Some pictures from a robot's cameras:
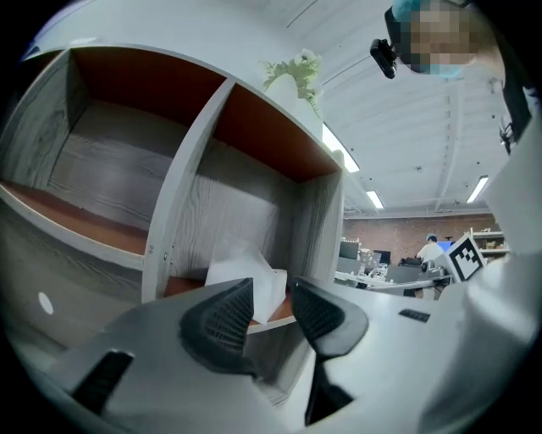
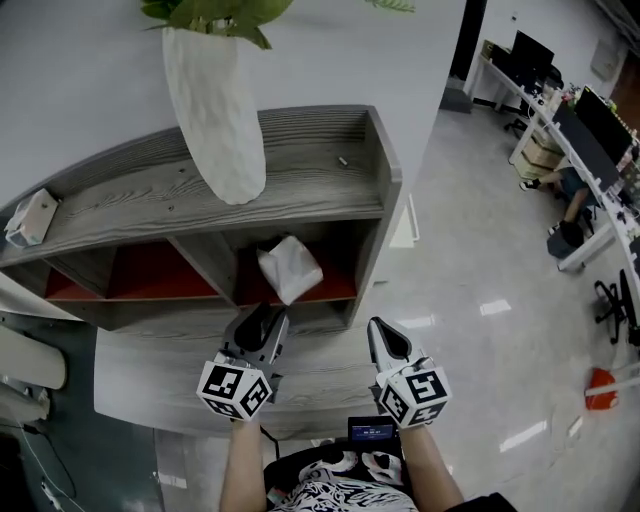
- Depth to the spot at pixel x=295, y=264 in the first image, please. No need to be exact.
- That's 28cm.
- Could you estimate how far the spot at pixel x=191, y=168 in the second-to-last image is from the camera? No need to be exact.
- Roughly 12cm from the viewpoint.
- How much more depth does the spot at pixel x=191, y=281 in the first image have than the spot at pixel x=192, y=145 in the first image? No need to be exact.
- It's 9cm deeper.
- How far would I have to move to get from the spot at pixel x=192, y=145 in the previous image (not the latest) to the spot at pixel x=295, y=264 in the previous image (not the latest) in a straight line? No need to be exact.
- That's roughly 28cm.
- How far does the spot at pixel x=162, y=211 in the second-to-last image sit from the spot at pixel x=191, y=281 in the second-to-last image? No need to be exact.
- I get 16cm.
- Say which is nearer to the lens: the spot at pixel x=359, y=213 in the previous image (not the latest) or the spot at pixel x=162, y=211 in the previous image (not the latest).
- That's the spot at pixel x=162, y=211 in the previous image (not the latest).
